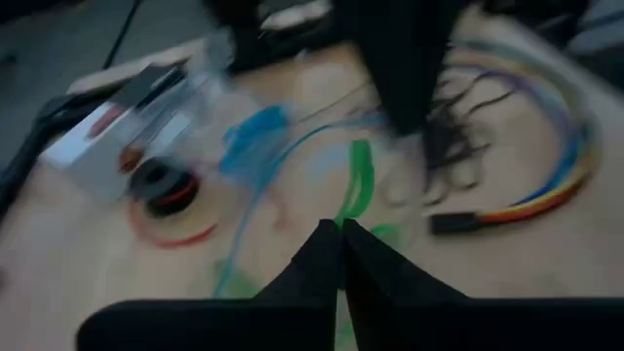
Of the spot at pixel <572, 69> and the spot at pixel <533, 29>, the one nearer the lens is the spot at pixel <572, 69>.
In camera coordinates, the spot at pixel <142, 284> has a depth of 29.5 cm.
From the look of it, the spot at pixel <81, 112> is 50.4 cm from the camera.
Looking through the camera, the spot at pixel <478, 82> is about 37.1 cm away.
Of the two, the spot at pixel <452, 160> and the spot at pixel <63, 191>, the farther is the spot at pixel <63, 191>.
